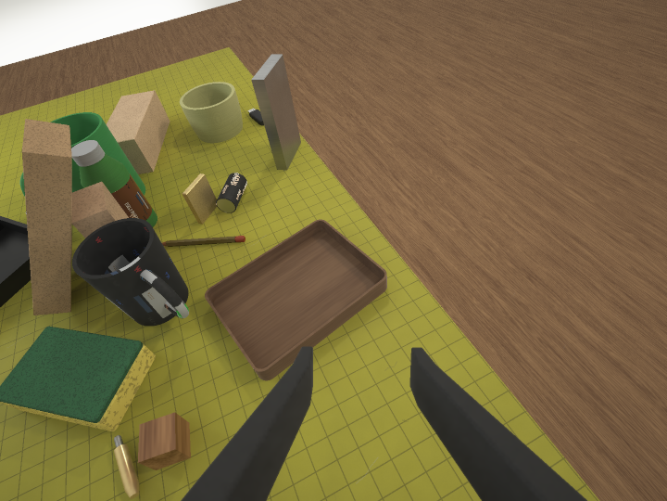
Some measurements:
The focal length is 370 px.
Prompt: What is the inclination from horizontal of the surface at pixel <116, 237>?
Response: 87 degrees

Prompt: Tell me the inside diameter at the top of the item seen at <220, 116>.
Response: 7.6 centimetres

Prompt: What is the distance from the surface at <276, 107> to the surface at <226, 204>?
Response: 13.7 centimetres

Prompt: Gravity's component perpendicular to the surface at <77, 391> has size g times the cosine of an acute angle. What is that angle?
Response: 0 degrees

